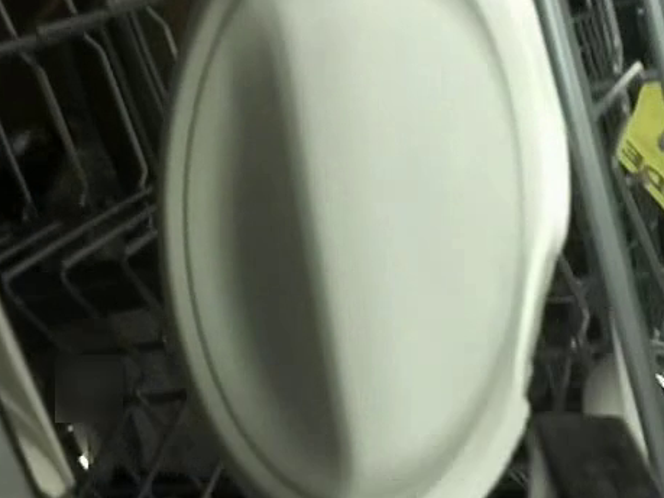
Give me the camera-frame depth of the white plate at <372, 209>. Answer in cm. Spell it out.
Twenty-nine centimetres
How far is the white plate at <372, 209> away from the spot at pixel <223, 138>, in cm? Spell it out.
Six centimetres
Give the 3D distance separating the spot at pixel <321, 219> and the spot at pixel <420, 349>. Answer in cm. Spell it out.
Five centimetres
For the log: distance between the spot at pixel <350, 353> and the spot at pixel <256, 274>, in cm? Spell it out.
Four centimetres
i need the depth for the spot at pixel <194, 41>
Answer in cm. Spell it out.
Thirty-one centimetres
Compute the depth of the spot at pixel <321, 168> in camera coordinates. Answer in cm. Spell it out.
Thirty centimetres
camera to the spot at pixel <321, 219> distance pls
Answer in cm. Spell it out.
Thirty centimetres
